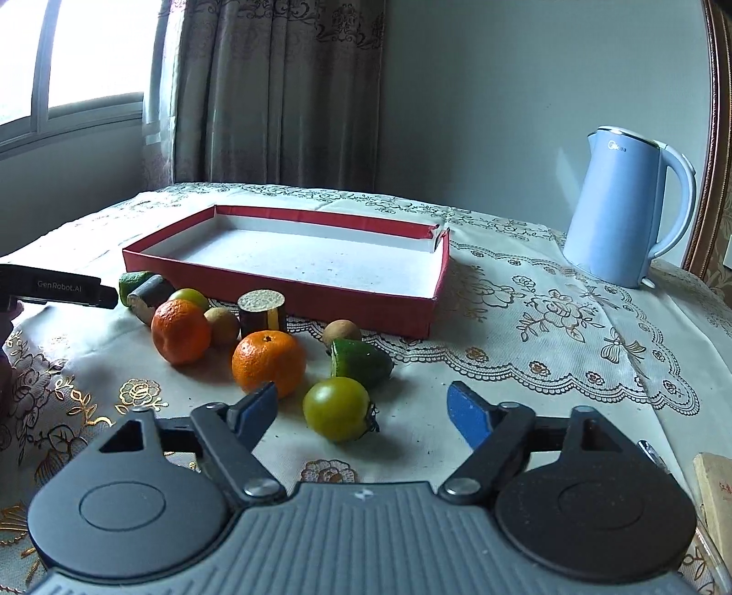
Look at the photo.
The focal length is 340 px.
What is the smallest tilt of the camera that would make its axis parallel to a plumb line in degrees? 61 degrees
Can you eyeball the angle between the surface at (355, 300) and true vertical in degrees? 4 degrees
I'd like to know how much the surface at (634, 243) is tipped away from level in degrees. 84 degrees
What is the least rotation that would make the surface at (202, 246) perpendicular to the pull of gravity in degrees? 1 degree
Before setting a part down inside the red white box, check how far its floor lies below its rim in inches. 1.3 inches
